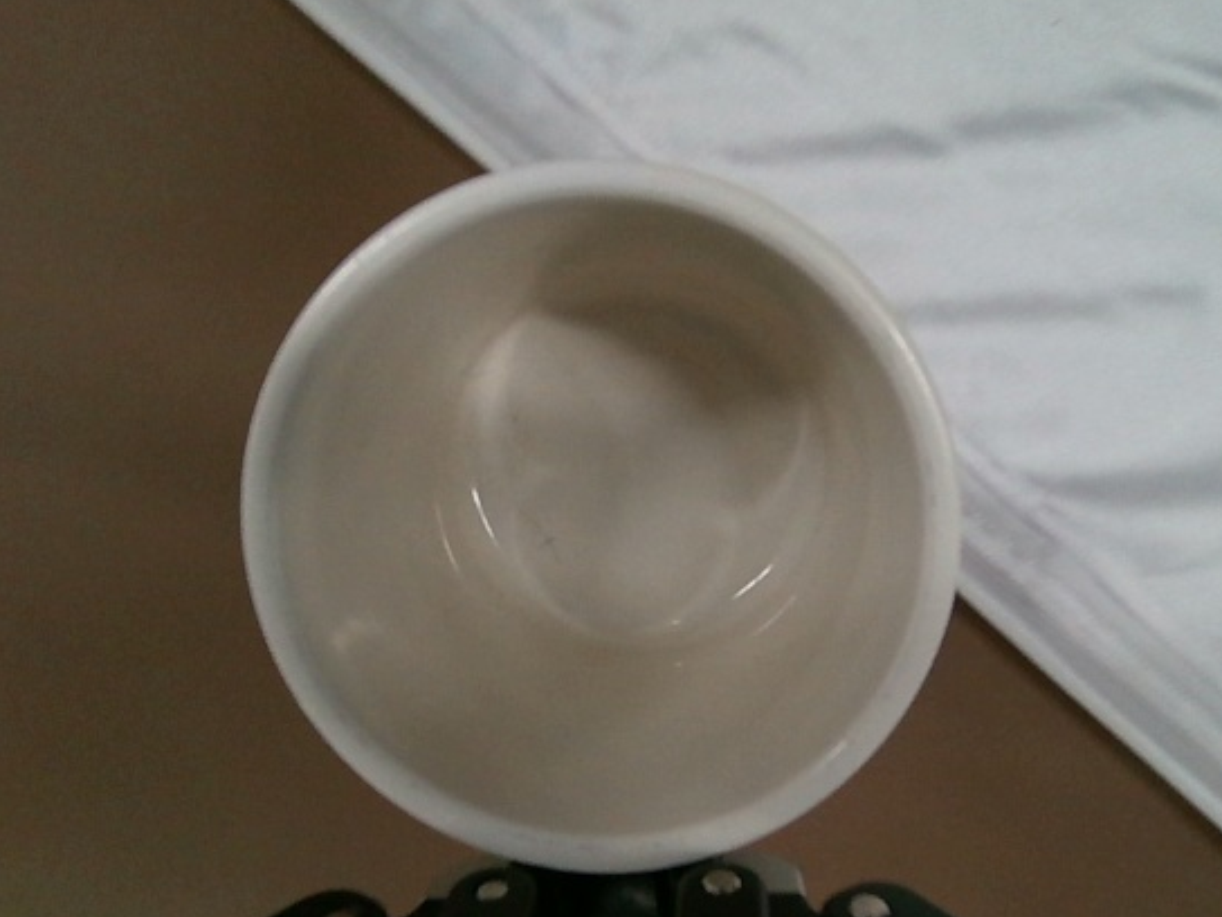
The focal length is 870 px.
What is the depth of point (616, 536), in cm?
19.7
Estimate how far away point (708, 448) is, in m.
0.19
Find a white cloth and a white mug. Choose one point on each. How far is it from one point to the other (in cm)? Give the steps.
White cloth: at (1113, 171), depth ≈ 30.9 cm
White mug: at (603, 504), depth ≈ 19.7 cm
Offset in the image plane ≈ 20.8 cm
Depth offset = 30.9 - 19.7 = 11.2 cm
Distance = sqrt(offset in the image plane^2 + depth offset^2) = sqrt(20.8^2 + 11.2^2) = 23.6 cm
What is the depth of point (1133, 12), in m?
0.30
